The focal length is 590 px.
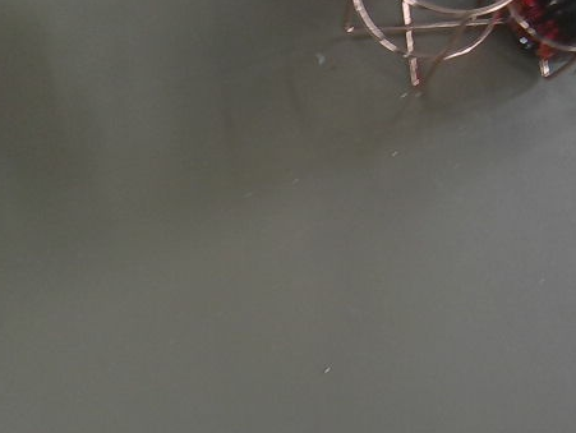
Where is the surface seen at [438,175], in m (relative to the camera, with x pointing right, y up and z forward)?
(0.100, 0.027, 0.390)

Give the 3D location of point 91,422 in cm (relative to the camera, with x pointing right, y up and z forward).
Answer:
(-12.3, -12.9, 37.7)

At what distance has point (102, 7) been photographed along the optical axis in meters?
0.40

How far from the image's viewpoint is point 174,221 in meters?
0.39

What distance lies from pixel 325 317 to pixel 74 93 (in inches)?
8.67

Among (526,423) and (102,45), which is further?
(102,45)

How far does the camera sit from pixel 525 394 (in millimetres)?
373

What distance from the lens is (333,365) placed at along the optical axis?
14.83 inches

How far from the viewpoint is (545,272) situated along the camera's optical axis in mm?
382

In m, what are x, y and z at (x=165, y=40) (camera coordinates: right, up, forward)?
(-0.082, 0.118, 0.402)

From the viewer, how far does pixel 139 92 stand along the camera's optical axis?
1.307 feet

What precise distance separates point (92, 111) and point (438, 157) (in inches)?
9.07

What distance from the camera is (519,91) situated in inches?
15.58

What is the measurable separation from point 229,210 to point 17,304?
0.15m

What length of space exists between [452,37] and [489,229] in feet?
0.43

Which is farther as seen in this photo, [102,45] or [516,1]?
[102,45]

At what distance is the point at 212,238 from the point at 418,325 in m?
0.14

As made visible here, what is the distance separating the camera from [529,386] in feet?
1.23

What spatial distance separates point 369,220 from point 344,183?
0.097ft

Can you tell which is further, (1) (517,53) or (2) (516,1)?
(1) (517,53)

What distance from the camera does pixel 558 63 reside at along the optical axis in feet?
1.30
